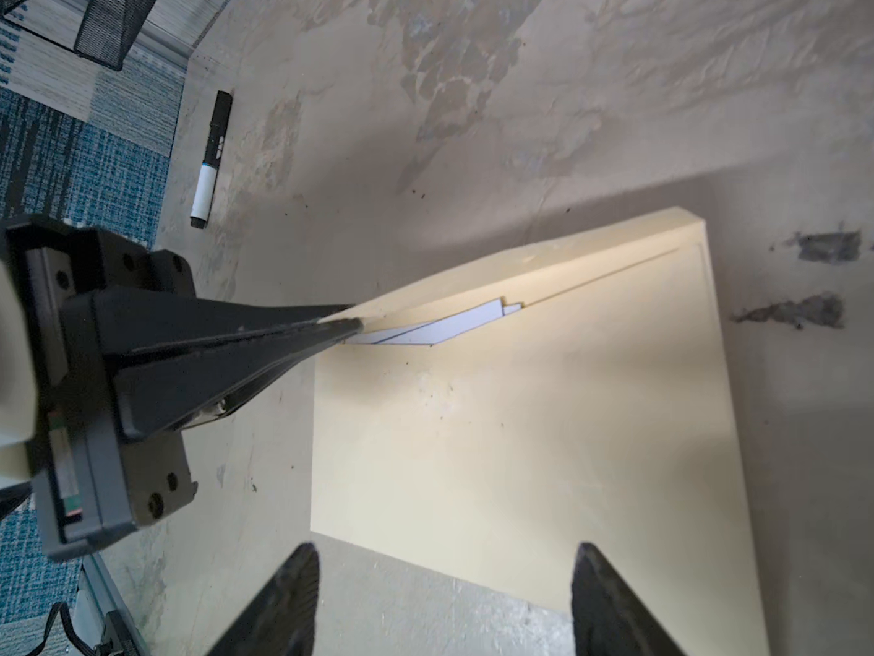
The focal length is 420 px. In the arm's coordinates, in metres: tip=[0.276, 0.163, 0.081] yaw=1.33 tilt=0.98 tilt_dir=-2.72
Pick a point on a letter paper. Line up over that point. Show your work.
Letter paper: at (438, 329)
Where the gripper would land: (582, 530)
Gap right in the picture ~ -0.061 m
Gap up in the picture ~ 0.077 m
Picture right, in the arm's axes = (cos(yaw), sin(yaw)) = (cos(1.33), sin(1.33)) = (0.238, 0.971)
Picture up, in the arm's axes = (-sin(yaw), cos(yaw)) = (-0.971, 0.238)
Move = gap right * picture right + gap up * picture up = -0.061 * (0.238, 0.971) + 0.077 * (-0.971, 0.238) = (-0.089, -0.041) m
Goal = tip + move = (0.276, 0.163) + (-0.089, -0.041) = (0.187, 0.122) m
Length of the move = sqrt((-0.089)**2 + (-0.041)**2) = 0.098 m
Lined up to begin with (within 0.02 m)? 0.098 >= 0.02, so no
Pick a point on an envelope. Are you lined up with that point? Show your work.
Envelope: at (534, 448)
Where the gripper would land: (582, 530)
Gap right in the picture ~ -0.017 m
Gap up in the picture ~ 0.026 m
Picture right, in the arm's axes = (cos(yaw), sin(yaw)) = (cos(1.33), sin(1.33)) = (0.238, 0.971)
Picture up, in the arm's axes = (-sin(yaw), cos(yaw)) = (-0.971, 0.238)
Move = gap right * picture right + gap up * picture up = -0.017 * (0.238, 0.971) + 0.026 * (-0.971, 0.238) = (-0.029, -0.010) m
Goal = tip + move = (0.276, 0.163) + (-0.029, -0.010) = (0.247, 0.153) m
Length of the move = sqrt((-0.029)**2 + (-0.010)**2) = 0.031 m
Lined up (within 0.02 m)? 0.031 >= 0.02, so no
